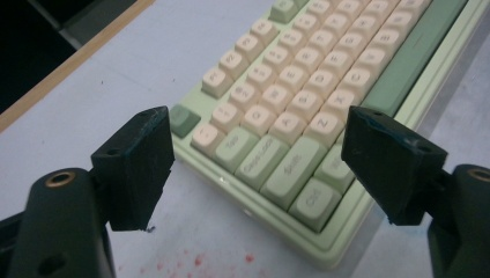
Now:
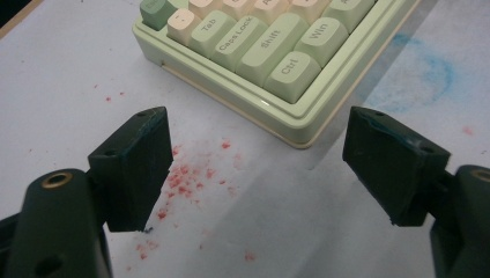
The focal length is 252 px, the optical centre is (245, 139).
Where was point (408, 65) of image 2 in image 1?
hidden
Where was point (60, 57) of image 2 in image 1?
[80, 140]
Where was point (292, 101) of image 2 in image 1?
[317, 229]
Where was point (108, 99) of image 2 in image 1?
hidden
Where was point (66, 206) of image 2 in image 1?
on the gripper
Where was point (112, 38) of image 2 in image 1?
hidden
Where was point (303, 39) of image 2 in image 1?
[323, 168]
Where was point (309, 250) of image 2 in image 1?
out of view
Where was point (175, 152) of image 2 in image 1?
[198, 262]
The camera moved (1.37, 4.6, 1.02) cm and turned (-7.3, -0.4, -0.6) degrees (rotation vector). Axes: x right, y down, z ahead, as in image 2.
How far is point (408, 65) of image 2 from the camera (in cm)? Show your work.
Match in image 1: hidden, so can't triangulate
Depth by eye ≈ 12.8 cm
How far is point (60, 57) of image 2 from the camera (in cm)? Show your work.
Match in image 1: (80, 140)
Lens distortion: small
Without the rotation = (80, 140) rotated by (7.3, 0.4, 0.6) degrees = (81, 106)
Disparity in y = 106 - 57 = 49 px
Pixels from centre = 106 - 139 = -33 px
Depth = (focal length * move down - pixels from centre * move ahead) / disparity = (252 * 4.6 - (-33) * 1.02) / 49 = (1159.2 - (-33.66)) / 49 = 1192.86 / 49 = 24.3 cm
